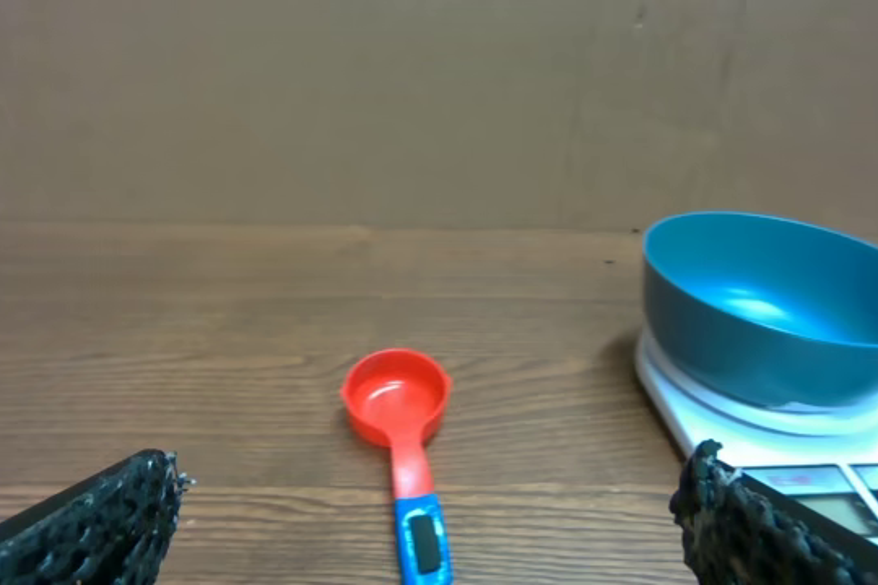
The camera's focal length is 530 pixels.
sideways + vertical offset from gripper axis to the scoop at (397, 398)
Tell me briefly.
The gripper should go 1.0 inches left and 5.4 inches down.
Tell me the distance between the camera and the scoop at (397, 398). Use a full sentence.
Relative to the camera, the scoop at (397, 398) sits at a depth of 13.4 inches.
